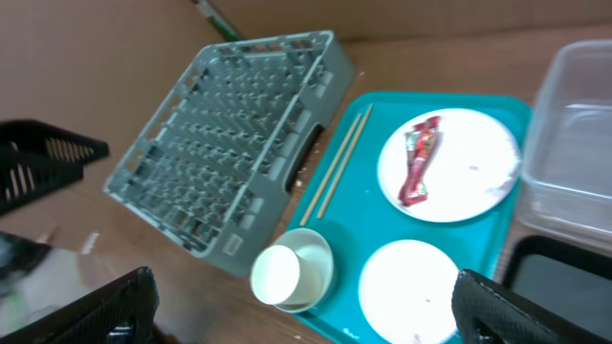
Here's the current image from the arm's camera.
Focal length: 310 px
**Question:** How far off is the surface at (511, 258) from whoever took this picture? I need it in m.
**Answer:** 0.354

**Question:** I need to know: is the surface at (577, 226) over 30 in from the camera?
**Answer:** No

